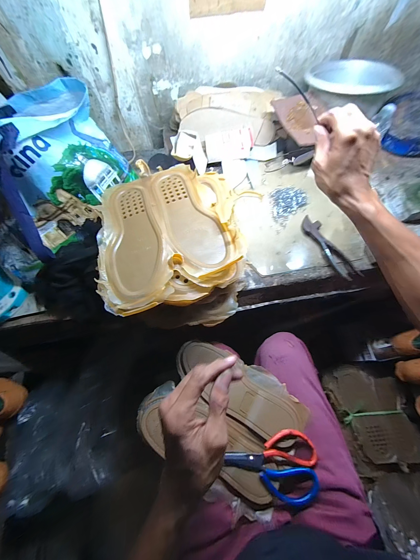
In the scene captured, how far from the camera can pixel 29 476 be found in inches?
21.57

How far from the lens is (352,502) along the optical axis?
0.37m

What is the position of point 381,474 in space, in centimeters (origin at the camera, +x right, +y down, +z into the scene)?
(56.7, 64.3, 69.9)

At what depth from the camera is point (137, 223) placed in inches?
16.42

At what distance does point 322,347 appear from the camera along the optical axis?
40.30 inches

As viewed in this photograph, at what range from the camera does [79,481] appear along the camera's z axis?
49.6cm

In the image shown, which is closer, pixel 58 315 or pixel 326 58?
pixel 58 315

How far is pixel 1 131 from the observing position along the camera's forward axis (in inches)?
13.09

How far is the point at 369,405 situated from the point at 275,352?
582mm

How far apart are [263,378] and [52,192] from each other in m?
0.58

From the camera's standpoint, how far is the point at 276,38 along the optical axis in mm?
572

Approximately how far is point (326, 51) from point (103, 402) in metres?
1.22

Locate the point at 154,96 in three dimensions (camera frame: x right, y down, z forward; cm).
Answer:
(-17.2, -57.4, 66.0)

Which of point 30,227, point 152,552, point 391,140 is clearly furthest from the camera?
point 391,140

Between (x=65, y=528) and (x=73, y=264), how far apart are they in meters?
0.82

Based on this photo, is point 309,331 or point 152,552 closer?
point 152,552

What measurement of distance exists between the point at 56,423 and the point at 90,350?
22.5 cm

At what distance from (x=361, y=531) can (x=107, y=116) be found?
3.672ft

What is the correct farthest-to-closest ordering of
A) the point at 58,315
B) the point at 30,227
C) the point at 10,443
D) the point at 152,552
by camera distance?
the point at 10,443
the point at 58,315
the point at 30,227
the point at 152,552

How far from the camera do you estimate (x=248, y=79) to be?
660 millimetres

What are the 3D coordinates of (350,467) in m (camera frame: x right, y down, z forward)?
(0.268, 0.359, 0.404)

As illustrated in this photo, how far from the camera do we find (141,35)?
539mm
